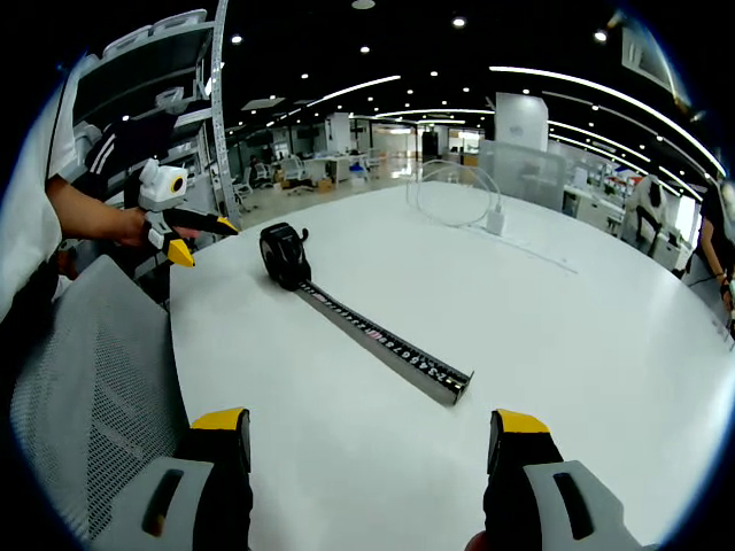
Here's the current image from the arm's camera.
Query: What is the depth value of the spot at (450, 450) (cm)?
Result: 14
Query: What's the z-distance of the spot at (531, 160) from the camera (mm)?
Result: 874
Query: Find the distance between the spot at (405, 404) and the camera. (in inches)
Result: 7
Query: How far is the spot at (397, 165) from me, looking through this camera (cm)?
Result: 483
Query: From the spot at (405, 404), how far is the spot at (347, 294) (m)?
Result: 0.16
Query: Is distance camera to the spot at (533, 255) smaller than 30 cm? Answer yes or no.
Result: no
